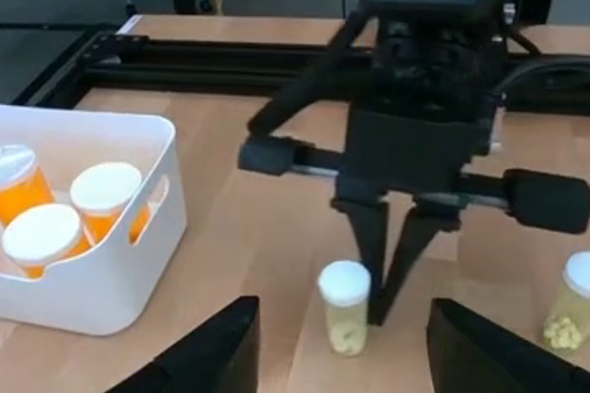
Width across the small pale bottle at column 345, row 275, please. Use centimeters.
2.2
Judging from the image, how far is the white bin at column 89, row 295 from the small pale bottle at column 345, row 275? Use centimeters.
15.0
